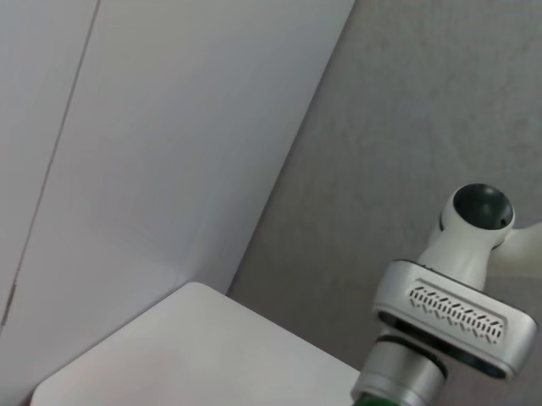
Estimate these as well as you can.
<question>Quick one: depth of the spot at pixel (297,164) in inches?</question>
<answer>~44.6 inches</answer>
<question>Quick one: depth of the spot at pixel (46,173) in inches?</question>
<answer>~15.3 inches</answer>
<question>Quick one: depth of the spot at pixel (321,71) in inches?</question>
<answer>~41.4 inches</answer>
